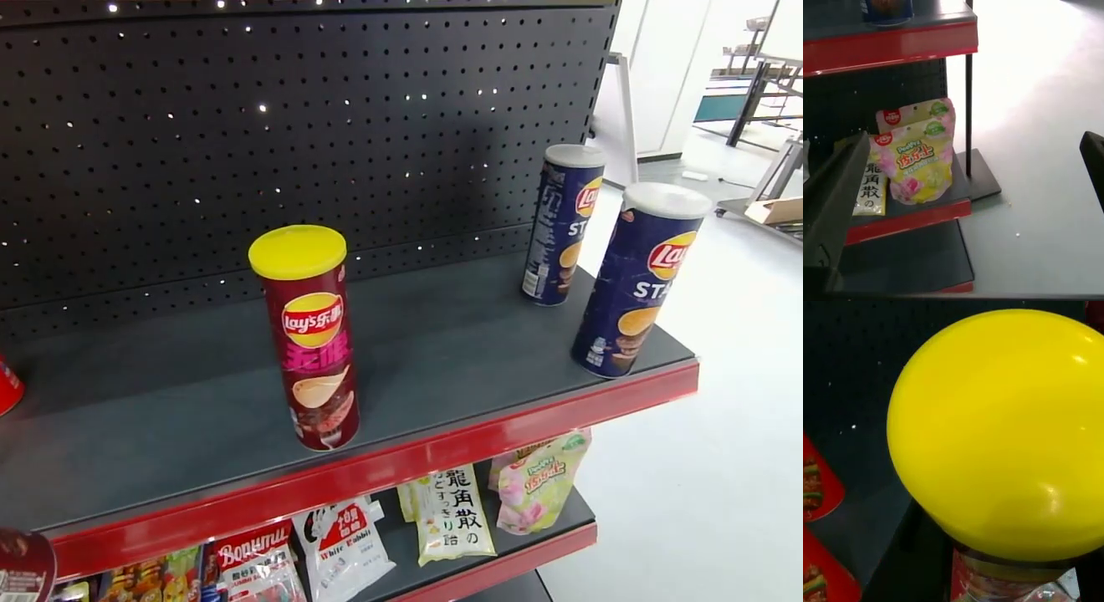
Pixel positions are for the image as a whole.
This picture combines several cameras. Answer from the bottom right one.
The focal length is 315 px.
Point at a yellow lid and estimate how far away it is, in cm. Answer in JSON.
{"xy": [1025, 436], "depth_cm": 6.9}
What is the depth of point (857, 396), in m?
0.473
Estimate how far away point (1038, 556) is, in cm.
6.9
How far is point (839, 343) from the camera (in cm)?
42.8
